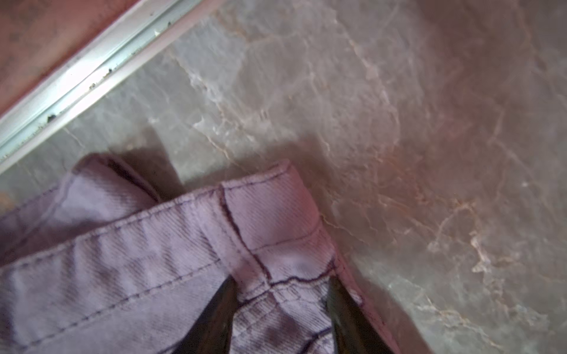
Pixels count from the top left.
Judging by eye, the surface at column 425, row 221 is 0.096 meters from the camera.
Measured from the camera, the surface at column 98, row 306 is 0.086 meters away.
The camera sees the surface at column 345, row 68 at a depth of 0.085 meters.
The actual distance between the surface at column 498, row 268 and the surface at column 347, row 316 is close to 0.088 meters.
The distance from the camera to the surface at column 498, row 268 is 0.098 meters.
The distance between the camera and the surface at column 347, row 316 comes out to 0.070 meters.
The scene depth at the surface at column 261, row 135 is 0.092 meters.
